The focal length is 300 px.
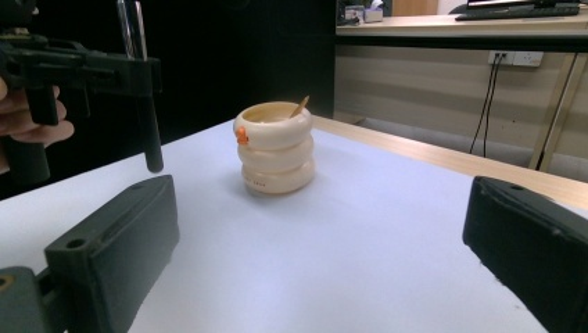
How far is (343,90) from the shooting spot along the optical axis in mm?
1830

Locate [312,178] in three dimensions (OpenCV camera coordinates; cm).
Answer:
(2.7, 1.7, 42.5)

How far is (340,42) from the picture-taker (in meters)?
1.303

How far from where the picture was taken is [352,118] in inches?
75.96

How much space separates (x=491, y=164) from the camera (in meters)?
0.450

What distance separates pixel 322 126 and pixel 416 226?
35.7 cm

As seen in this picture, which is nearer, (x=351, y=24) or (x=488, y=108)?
(x=488, y=108)

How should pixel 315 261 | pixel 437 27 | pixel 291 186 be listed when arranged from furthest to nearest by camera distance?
1. pixel 437 27
2. pixel 291 186
3. pixel 315 261

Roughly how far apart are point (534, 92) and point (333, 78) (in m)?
0.861

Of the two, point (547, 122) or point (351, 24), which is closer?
point (547, 122)

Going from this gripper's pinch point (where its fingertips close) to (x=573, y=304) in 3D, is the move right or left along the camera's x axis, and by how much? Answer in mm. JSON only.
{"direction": "right", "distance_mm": 47}

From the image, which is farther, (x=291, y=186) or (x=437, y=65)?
(x=437, y=65)

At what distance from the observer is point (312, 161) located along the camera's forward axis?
411 millimetres

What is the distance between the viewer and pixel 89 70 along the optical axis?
0.192 metres

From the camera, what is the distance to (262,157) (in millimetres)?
367

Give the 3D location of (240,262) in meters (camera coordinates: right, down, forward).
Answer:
(-0.052, 0.096, 0.297)

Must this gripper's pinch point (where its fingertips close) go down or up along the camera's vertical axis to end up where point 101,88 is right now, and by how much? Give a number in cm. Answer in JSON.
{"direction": "up", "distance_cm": 5.8}

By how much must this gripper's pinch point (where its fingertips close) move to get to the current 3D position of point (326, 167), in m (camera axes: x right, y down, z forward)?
(0.040, -0.005, 0.336)

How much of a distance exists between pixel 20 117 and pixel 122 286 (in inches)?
8.71

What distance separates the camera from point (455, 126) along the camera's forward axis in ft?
4.720

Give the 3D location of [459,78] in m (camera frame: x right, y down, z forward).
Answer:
(0.743, -0.392, 1.342)

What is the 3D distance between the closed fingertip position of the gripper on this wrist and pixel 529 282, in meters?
0.066

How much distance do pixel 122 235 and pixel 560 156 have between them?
5.377 feet

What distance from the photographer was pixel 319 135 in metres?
0.551

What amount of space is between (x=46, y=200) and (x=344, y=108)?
1.637 m

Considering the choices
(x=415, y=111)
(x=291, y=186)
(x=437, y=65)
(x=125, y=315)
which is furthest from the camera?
(x=415, y=111)

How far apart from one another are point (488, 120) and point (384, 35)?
616 mm
